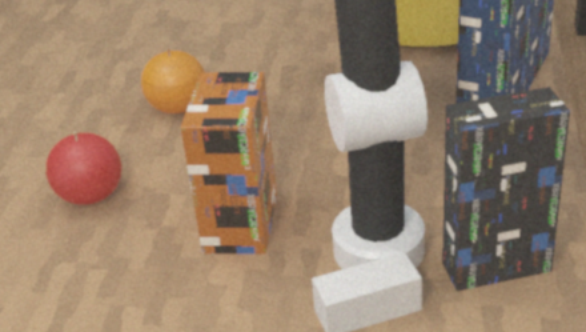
<question>Which of these is closer to the viewer: point x=316, y=124 or point x=139, y=278?</question>
<answer>point x=139, y=278</answer>
<question>between the box at x=366, y=294 and point x=281, y=110 which is further from camera</question>
<answer>point x=281, y=110</answer>
<question>what depth is point x=172, y=164 at
(Unit: cm) A rough figure will do.</question>
<answer>103</answer>
